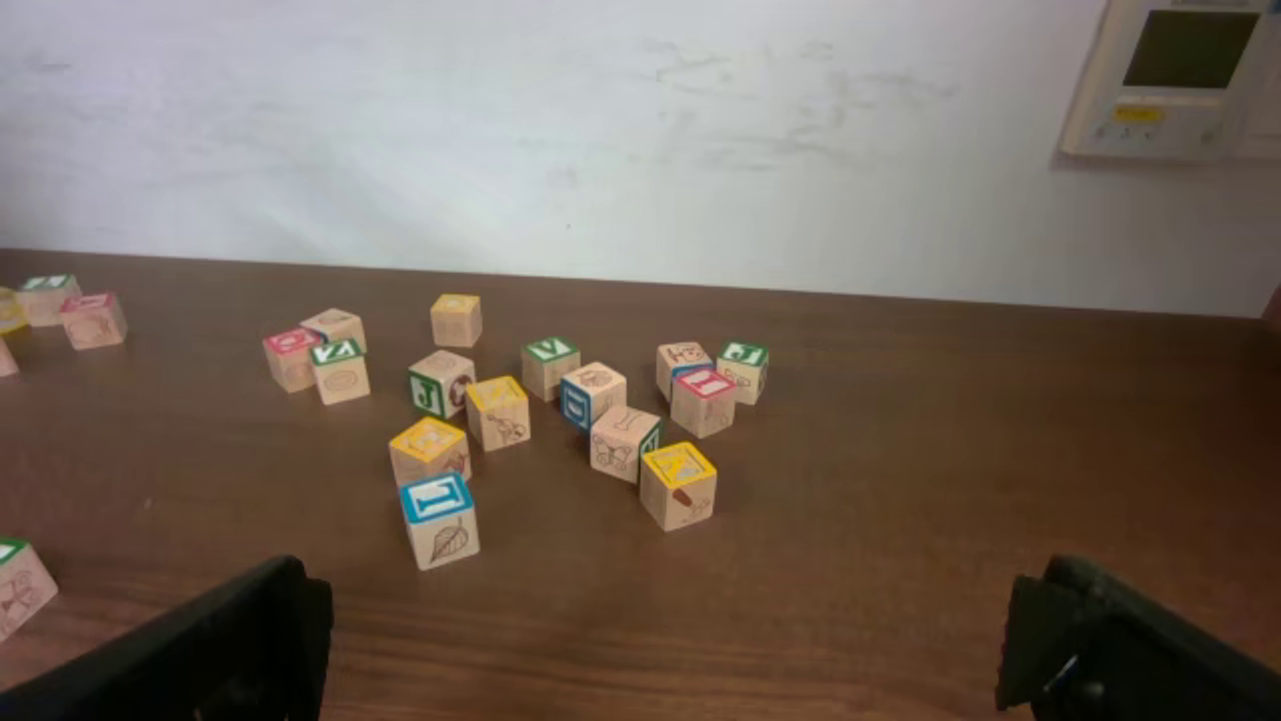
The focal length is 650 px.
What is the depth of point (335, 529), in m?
0.331
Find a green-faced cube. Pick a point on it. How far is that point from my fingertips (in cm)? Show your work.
Where the fingertips would meet: at (633, 597), depth ≈ 9.5 cm
Green-faced cube: at (549, 357), depth ≈ 43.4 cm
Forward = object depth − fingertip depth = 43.4 − 9.5 = 33.9 cm
Right of the fingertips ≈ -5.7 cm
Down from the fingertips ≈ -3.6 cm
Total distance = √(forward² + right² + down²) = √(33.9² + (-5.7)² + (-3.6)²) = 34.6 cm
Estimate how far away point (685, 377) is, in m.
0.412
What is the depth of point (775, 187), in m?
0.575
